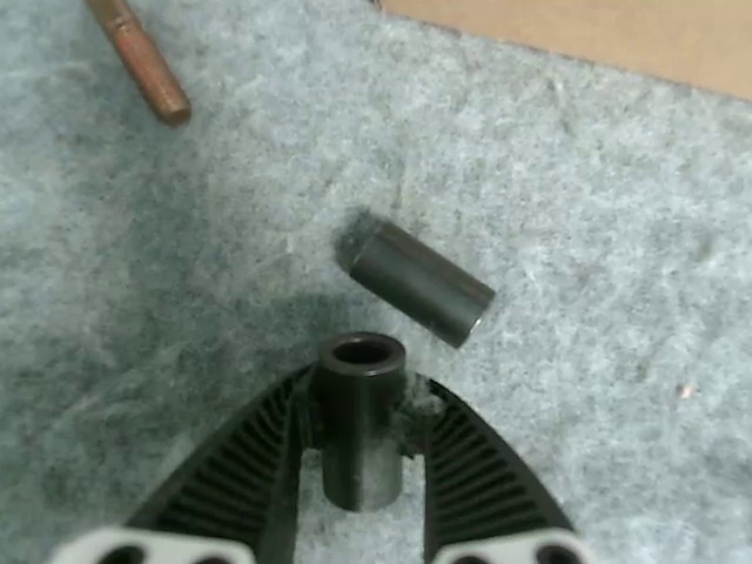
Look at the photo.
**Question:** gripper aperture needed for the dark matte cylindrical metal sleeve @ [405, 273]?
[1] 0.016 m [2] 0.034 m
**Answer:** 1

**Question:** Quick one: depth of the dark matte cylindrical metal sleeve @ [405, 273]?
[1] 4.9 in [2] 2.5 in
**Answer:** 1

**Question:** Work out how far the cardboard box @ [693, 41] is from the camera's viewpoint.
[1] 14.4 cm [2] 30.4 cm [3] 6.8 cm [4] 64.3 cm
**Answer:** 1

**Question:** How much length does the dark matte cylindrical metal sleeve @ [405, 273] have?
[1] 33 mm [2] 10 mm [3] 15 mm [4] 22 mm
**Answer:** 1

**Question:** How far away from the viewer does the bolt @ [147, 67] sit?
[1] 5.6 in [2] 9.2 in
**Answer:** 1

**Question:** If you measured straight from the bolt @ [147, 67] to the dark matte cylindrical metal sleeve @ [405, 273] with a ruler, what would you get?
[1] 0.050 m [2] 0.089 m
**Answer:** 2

